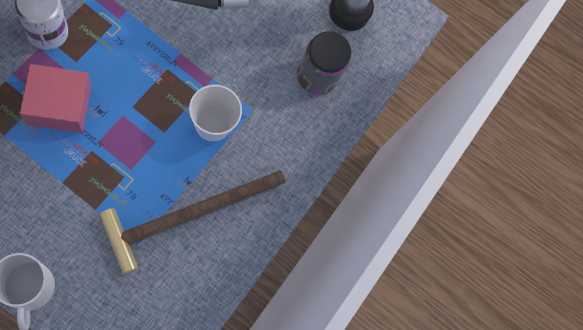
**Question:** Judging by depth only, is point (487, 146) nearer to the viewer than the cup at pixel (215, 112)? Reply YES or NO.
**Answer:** NO

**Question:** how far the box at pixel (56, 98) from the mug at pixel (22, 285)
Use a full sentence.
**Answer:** Between the box at pixel (56, 98) and the mug at pixel (22, 285), the distance is 1.0 feet.

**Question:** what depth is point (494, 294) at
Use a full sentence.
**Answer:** The camera's distance to point (494, 294) comes out to 6.8 feet.

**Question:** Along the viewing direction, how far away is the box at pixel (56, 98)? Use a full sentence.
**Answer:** The box at pixel (56, 98) appears at a camera distance of 3.8 feet.

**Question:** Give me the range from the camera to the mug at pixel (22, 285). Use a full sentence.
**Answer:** By my estimate, the mug at pixel (22, 285) is 3.7 feet from the camera.

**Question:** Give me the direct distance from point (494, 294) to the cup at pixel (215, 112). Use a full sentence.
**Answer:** A straight line from point (494, 294) to the cup at pixel (215, 112) would be 3.9 feet long.

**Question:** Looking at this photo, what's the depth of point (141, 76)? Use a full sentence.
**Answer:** The camera is separated from point (141, 76) by 4.2 feet.

